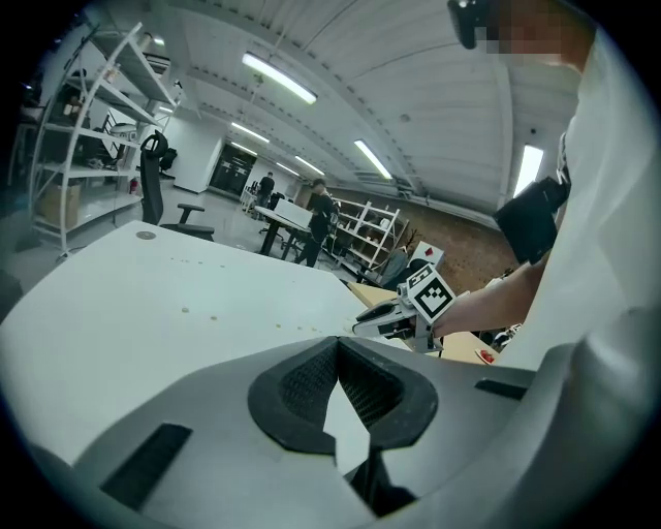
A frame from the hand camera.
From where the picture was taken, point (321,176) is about 5.34 metres away.
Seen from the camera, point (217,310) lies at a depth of 0.23 metres.
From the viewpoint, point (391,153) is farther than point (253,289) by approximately 2.17 metres.
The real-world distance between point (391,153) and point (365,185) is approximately 2.18 metres.
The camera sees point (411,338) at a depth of 0.27 metres.
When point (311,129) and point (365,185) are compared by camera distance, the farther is point (365,185).
